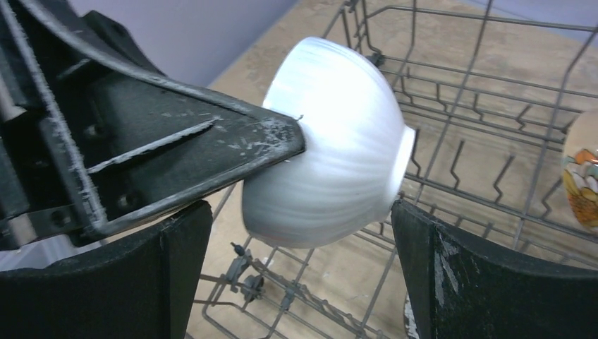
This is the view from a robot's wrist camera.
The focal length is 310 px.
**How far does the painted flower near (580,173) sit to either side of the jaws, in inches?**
right by 9 in

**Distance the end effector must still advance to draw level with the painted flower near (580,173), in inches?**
about 3 in

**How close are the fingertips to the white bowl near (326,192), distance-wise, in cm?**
about 3 cm

